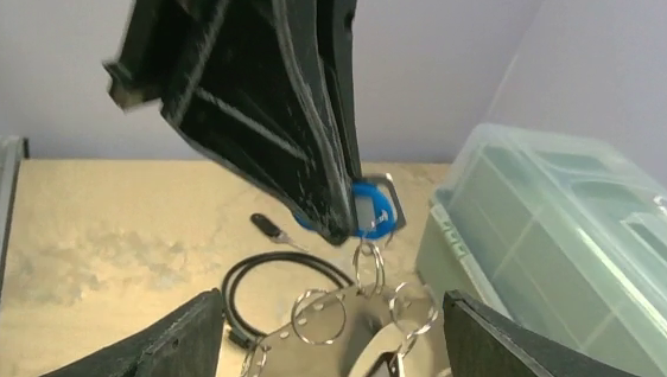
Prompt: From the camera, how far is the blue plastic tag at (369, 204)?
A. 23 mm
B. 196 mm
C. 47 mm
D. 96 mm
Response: B. 196 mm

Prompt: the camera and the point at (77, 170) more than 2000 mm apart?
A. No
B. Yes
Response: A. No

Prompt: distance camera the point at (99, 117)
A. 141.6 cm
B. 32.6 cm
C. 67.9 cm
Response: C. 67.9 cm

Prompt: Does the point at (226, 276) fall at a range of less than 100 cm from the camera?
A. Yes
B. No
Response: A. Yes

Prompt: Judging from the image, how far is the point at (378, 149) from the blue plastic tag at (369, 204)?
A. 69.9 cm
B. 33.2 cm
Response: A. 69.9 cm

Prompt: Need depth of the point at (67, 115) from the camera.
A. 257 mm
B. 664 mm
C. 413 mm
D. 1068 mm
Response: B. 664 mm

